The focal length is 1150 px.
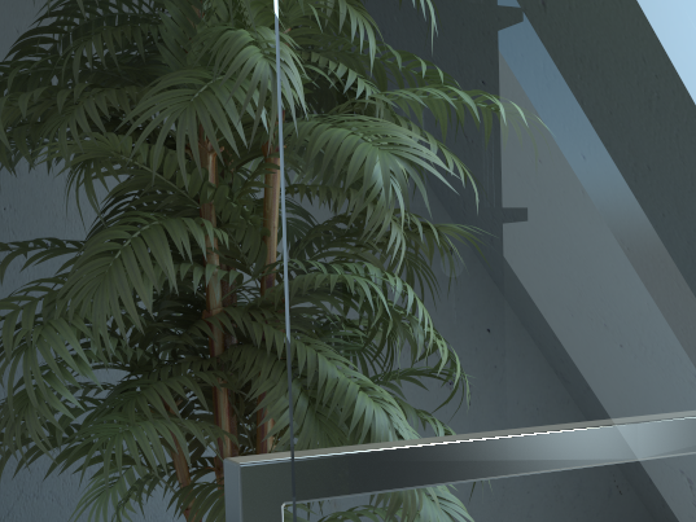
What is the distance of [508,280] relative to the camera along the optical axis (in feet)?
2.24

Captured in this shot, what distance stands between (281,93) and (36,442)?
0.97m

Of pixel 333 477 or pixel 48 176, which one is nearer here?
pixel 333 477

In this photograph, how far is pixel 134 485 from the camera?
195 centimetres

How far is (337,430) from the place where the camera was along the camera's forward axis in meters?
0.63

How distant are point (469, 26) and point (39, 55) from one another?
125 cm

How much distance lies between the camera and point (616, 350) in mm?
717

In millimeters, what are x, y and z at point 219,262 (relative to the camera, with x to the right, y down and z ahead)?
(-201, 3, 1828)

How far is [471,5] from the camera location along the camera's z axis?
0.68 metres

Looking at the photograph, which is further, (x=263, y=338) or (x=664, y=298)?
(x=263, y=338)

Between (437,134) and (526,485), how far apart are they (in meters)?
0.22

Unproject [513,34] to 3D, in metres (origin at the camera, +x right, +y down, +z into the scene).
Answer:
(0.10, -0.13, 0.69)

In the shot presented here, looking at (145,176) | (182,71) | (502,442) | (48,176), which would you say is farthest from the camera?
(48,176)

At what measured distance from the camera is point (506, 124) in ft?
2.25

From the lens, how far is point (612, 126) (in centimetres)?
72

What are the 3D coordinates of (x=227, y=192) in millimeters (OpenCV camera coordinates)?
(-178, -101, 1732)

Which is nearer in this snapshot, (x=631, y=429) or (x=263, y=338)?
(x=631, y=429)

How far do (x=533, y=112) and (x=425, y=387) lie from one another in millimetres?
179

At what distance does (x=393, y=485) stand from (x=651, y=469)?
0.19m

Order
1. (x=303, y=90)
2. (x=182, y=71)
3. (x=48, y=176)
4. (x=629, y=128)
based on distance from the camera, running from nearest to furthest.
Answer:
(x=303, y=90)
(x=629, y=128)
(x=182, y=71)
(x=48, y=176)

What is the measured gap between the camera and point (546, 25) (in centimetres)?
70

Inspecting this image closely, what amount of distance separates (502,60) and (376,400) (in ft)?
0.71

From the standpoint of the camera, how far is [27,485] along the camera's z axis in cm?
273
